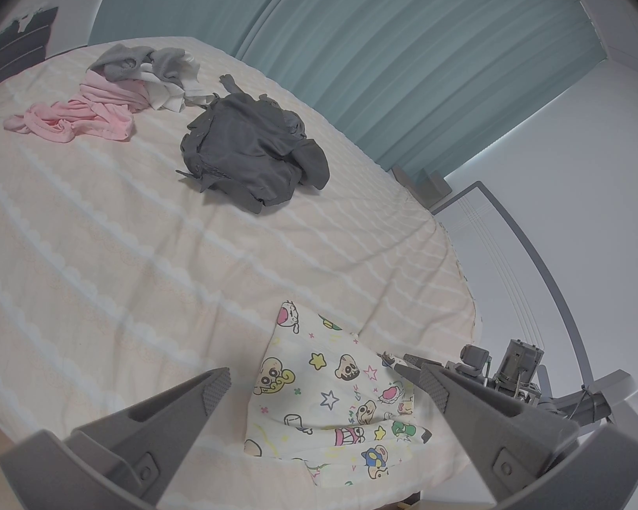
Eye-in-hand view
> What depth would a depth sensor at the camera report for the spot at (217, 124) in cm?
29.4
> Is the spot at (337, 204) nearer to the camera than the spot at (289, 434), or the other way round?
spot at (289, 434)
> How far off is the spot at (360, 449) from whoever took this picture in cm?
18.7
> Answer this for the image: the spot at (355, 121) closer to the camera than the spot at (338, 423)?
no
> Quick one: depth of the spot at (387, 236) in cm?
64.7
